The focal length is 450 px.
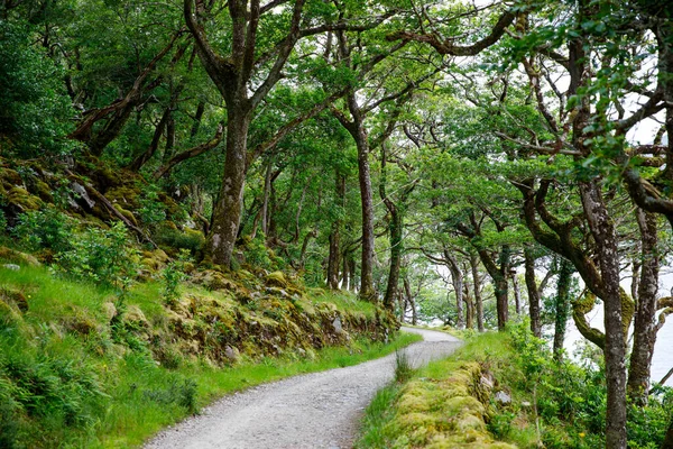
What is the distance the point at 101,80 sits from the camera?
52.7ft

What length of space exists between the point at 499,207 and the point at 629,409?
7.00 meters

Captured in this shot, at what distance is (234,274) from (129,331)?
5261mm

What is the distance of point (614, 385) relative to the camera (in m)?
7.18

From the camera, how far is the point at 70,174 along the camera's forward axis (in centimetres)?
1220

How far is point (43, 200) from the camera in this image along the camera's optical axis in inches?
406

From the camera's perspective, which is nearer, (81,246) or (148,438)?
(148,438)

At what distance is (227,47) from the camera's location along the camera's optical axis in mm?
14367

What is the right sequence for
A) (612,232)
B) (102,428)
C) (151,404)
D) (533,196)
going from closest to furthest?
1. (102,428)
2. (151,404)
3. (612,232)
4. (533,196)

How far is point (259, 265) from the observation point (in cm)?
1560

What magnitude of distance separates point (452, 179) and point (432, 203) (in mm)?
7937

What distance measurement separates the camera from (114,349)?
655 centimetres

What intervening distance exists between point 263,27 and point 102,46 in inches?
226

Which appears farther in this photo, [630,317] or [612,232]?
[630,317]

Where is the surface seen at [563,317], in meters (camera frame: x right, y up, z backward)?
(8.18, -3.33, -16.11)

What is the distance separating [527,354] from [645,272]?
12.1ft

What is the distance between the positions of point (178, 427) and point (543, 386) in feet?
27.6

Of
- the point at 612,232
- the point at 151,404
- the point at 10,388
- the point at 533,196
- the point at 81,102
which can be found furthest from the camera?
the point at 81,102

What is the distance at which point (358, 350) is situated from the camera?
14977 mm

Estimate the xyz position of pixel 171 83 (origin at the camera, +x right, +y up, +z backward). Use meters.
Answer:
(-5.78, 4.92, -15.64)

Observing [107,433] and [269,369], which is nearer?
[107,433]

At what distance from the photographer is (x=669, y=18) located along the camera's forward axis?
3.38 m

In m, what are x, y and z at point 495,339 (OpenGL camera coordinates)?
(4.49, -3.25, -12.66)
